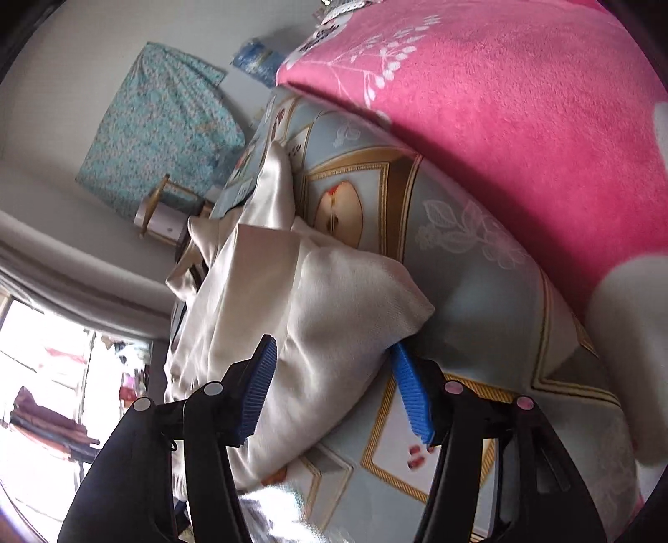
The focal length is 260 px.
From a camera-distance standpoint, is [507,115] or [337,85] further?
[337,85]

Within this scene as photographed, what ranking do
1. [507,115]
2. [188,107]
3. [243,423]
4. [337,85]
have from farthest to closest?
[188,107] → [337,85] → [507,115] → [243,423]

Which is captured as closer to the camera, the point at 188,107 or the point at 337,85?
the point at 337,85

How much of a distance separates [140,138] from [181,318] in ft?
5.699

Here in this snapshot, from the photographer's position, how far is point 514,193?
99mm

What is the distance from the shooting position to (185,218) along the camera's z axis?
1703 mm

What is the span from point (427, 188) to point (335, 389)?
107 millimetres

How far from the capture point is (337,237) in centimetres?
15.7

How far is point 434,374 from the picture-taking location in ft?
0.258

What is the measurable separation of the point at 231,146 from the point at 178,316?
157.3cm

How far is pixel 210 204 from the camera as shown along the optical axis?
1320mm

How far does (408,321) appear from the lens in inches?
3.76

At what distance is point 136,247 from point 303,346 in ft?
6.649

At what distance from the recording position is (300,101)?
303mm

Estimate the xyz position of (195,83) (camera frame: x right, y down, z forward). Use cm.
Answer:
(-95.7, -134.9, 121.9)

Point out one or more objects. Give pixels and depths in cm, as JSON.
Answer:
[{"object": "pink blanket", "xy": [522, 125], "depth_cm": 8.1}]

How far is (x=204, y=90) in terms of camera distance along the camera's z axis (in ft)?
4.222

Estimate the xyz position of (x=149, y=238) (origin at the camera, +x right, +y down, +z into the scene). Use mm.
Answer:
(-1444, -297, 1642)
